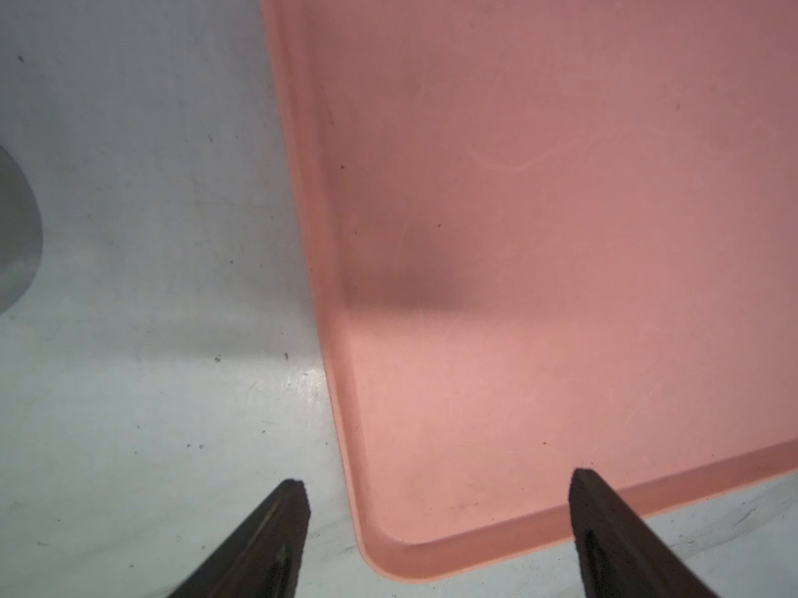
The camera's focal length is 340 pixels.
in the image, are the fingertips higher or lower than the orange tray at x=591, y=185 In the image, the fingertips appear lower than the orange tray at x=591, y=185.
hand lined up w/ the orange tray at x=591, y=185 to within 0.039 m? no
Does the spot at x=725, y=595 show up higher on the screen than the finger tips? No.
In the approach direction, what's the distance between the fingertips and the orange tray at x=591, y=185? Close to 77 mm.
